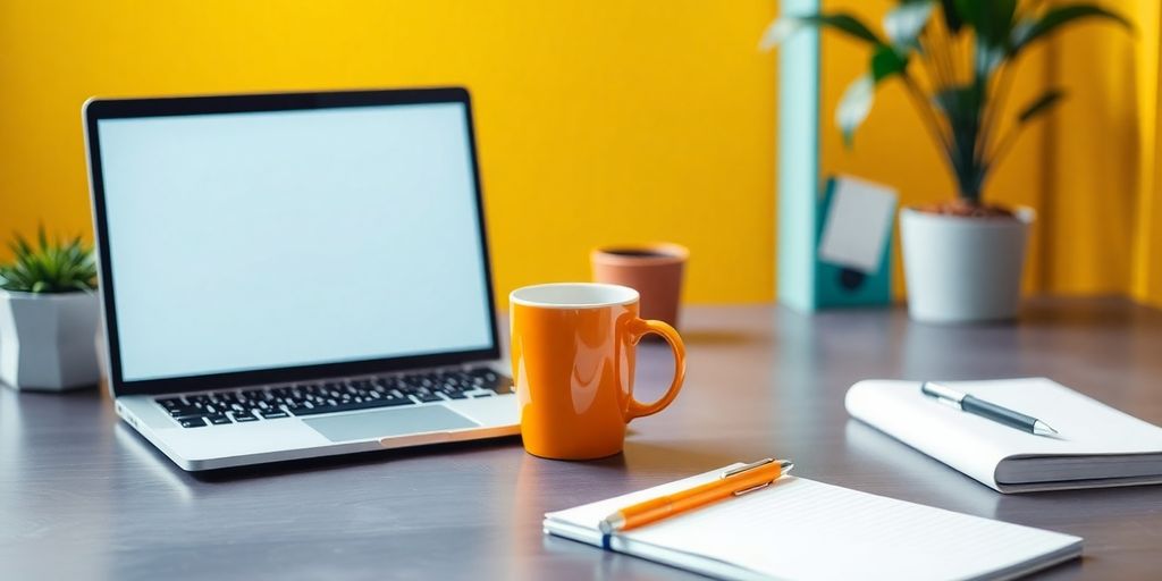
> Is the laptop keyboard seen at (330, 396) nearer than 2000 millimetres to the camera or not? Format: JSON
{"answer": true}
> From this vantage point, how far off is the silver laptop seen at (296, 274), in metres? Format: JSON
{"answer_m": 1.378}
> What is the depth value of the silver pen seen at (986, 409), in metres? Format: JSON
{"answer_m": 1.249}
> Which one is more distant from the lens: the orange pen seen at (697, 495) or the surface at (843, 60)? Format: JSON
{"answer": "surface at (843, 60)"}
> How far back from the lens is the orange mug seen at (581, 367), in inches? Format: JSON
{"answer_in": 47.3}
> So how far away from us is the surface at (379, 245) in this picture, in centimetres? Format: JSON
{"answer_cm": 140.4}
